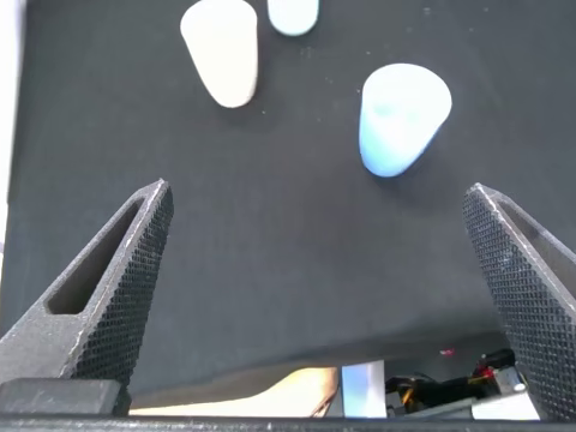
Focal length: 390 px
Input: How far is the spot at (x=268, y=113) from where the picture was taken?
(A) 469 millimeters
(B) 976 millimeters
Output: (A) 469 millimeters
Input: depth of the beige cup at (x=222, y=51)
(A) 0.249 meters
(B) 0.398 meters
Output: (B) 0.398 meters
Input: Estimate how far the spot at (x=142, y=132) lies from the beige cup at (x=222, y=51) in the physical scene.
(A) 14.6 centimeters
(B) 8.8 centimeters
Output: (A) 14.6 centimeters
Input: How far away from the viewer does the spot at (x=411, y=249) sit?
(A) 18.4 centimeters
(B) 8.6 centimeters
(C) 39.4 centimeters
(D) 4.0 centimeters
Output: (C) 39.4 centimeters
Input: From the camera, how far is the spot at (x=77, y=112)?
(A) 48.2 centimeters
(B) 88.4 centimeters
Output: (A) 48.2 centimeters
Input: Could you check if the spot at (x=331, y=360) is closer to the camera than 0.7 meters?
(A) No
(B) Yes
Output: (B) Yes
